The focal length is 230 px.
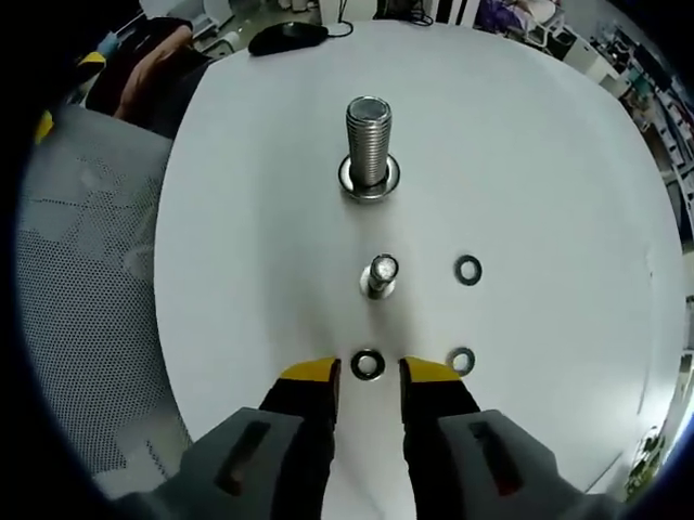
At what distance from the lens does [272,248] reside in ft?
0.456

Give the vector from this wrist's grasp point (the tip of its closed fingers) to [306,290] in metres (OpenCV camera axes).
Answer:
(-0.044, -0.037, 0.006)

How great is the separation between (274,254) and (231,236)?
0.126 ft

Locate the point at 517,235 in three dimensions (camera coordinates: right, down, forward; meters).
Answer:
(0.112, -0.018, 0.136)

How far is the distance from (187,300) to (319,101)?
19.7cm

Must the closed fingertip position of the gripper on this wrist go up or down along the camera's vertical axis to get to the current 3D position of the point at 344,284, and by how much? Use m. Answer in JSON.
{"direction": "up", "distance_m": 0.041}

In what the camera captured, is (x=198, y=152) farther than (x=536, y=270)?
Yes

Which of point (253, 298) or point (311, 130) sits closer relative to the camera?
point (253, 298)

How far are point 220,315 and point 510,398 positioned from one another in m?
0.210

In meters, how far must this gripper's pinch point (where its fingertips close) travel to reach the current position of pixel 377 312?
0.025

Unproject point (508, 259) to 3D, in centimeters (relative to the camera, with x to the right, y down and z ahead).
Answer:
(10.0, -0.1, 13.3)

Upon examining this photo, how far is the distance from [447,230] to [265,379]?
0.151 m

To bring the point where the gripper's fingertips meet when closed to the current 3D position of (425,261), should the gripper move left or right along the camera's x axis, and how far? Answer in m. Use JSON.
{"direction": "right", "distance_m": 0.028}

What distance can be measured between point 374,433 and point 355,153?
0.536 ft

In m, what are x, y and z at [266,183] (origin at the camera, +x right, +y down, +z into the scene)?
(-0.068, -0.055, 0.148)

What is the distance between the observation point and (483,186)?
14.3 centimetres

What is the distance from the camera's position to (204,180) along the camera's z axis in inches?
6.02

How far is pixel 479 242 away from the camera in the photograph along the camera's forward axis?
0.445 feet

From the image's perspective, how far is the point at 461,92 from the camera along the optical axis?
16.3 centimetres

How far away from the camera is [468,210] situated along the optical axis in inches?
5.50

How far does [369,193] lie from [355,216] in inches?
0.76

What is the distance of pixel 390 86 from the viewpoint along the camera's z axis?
0.165 meters

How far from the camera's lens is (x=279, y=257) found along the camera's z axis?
0.452 ft

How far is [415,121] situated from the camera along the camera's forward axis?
155 millimetres
